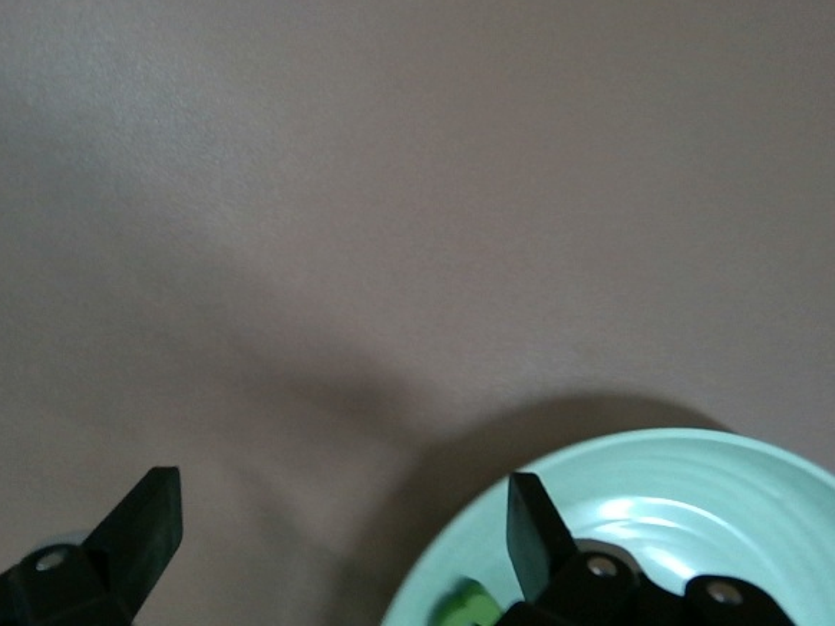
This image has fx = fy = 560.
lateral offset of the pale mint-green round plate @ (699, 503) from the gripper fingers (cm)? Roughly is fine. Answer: Right: 12cm
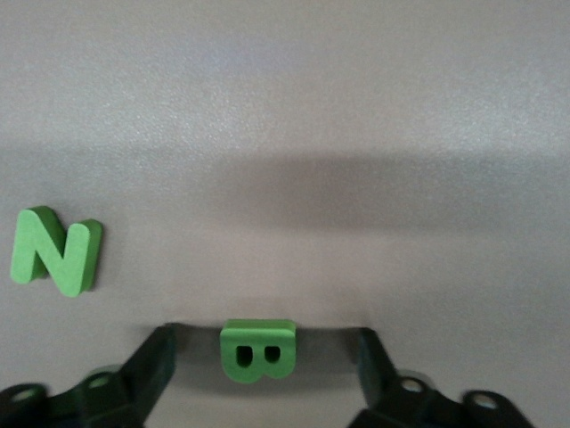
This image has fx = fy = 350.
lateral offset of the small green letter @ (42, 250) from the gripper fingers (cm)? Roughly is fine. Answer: Left: 9cm
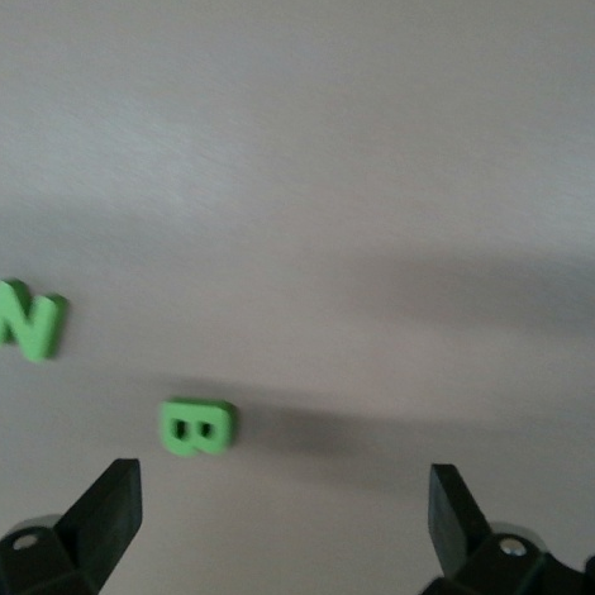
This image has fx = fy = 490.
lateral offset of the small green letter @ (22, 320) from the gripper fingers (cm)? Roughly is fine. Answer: Left: 12cm
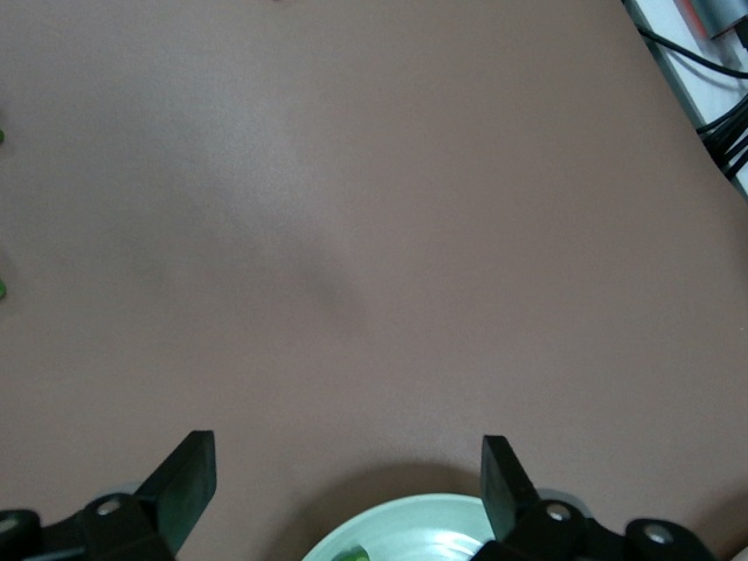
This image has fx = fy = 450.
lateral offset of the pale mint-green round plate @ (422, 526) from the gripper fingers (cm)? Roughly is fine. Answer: Right: 4cm
